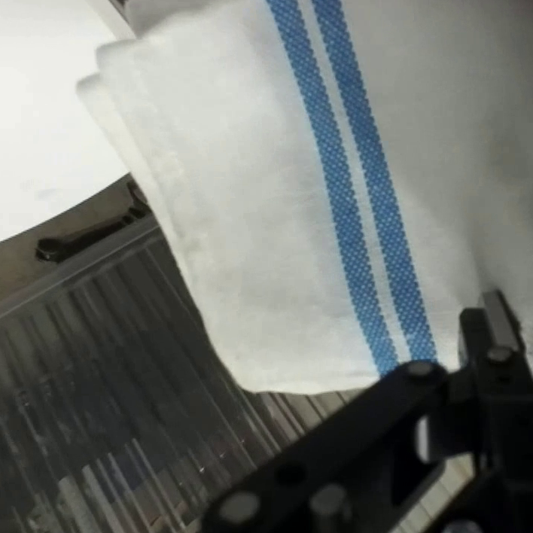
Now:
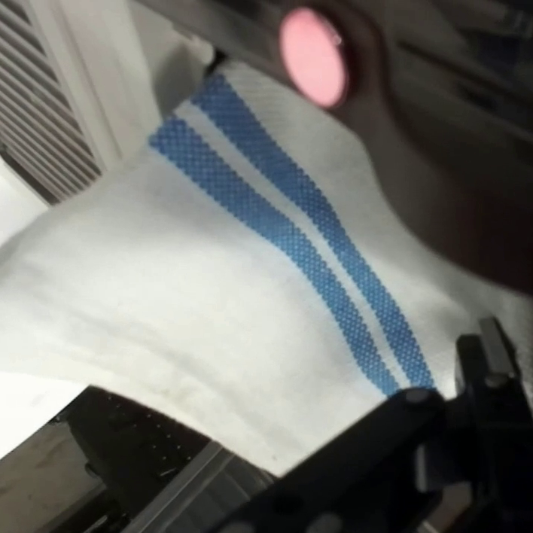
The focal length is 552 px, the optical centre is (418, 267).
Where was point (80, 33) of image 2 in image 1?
out of view
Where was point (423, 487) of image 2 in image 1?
on the gripper
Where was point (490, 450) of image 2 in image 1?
on the gripper
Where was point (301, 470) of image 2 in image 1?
on the gripper
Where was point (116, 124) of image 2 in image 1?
out of view
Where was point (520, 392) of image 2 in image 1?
on the gripper
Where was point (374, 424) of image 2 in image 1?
on the gripper
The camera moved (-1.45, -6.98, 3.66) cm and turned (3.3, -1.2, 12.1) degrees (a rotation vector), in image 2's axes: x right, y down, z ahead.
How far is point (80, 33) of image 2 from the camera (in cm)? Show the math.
In image 1: out of view, so can't triangulate
Depth ~ 15.4 cm
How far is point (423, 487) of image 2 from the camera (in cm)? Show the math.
In image 1: it moves with the camera, so can't triangulate
Depth ~ 11.7 cm
